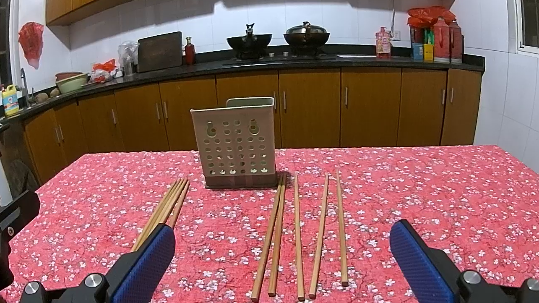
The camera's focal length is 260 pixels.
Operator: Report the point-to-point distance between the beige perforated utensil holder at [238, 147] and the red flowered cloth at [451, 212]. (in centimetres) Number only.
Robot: 36.1
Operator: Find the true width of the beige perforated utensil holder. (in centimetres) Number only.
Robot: 12.9
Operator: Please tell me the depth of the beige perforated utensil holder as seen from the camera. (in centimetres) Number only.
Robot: 41.9
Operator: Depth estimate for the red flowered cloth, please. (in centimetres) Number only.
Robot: 33.3
